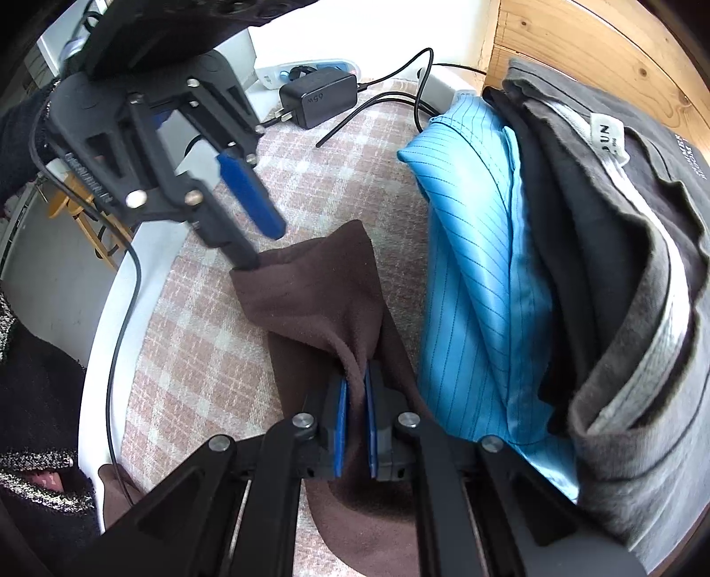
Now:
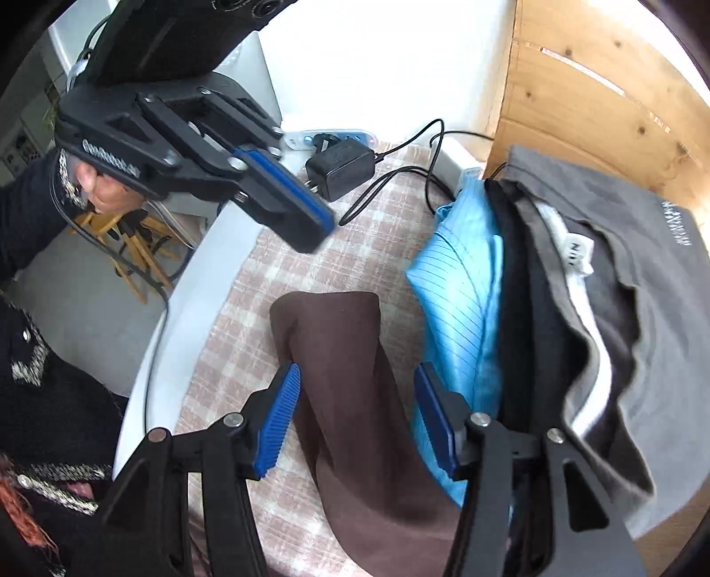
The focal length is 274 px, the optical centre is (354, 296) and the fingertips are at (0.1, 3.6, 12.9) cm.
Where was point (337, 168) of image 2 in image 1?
[315, 90]
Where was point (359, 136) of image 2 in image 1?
[340, 66]
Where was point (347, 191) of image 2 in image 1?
[325, 119]
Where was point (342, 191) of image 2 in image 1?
[320, 119]
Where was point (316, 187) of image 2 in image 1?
[290, 112]
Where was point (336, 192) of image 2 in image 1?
[313, 120]
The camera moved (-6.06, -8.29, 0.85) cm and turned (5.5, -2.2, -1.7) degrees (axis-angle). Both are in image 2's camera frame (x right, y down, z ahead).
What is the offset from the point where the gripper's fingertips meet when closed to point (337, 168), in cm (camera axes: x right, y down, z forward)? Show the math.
Match in image 1: (315, 90)
Lens distortion: too large to triangulate
Estimated depth ≈ 24.7 cm
Right of the camera ≈ -1.6 cm
Down from the camera ≈ -12.5 cm
From the fingertips = (right, down, depth) - fingertips = (-1.6, -12.5, 24.7) - (0.1, 3.6, 12.9) = (-1.7, -16.1, 11.8) cm
Would closing now pinch that exact spot? no
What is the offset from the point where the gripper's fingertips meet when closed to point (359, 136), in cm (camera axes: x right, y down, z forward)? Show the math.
Match in image 1: (340, 66)
Lens distortion: too large to triangulate
Estimated depth ≈ 28.1 cm
Right of the camera ≈ 0.6 cm
Down from the camera ≈ -18.6 cm
From the fingertips = (right, down, depth) - fingertips = (0.6, -18.6, 28.1) - (0.1, 3.6, 12.9) = (0.5, -22.2, 15.2) cm
Would closing now pinch that exact spot? no
